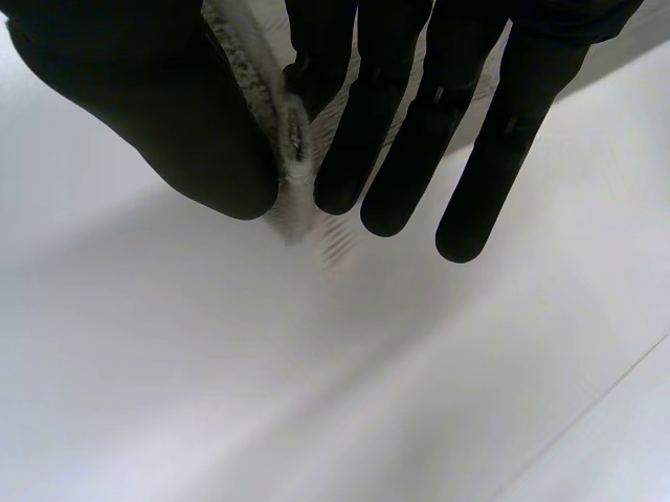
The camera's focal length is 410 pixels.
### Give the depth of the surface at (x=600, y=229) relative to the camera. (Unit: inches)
I'd say 10.7 inches.

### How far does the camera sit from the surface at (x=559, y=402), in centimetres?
Somewhere near 27.4 centimetres.

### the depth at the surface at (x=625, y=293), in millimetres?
It's roughly 279 millimetres from the lens.

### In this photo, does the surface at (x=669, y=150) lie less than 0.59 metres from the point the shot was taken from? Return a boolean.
True

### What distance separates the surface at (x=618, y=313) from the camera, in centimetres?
27.8 centimetres from the camera.

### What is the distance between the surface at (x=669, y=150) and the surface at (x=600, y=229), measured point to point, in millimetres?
About 76 millimetres, straight-line.

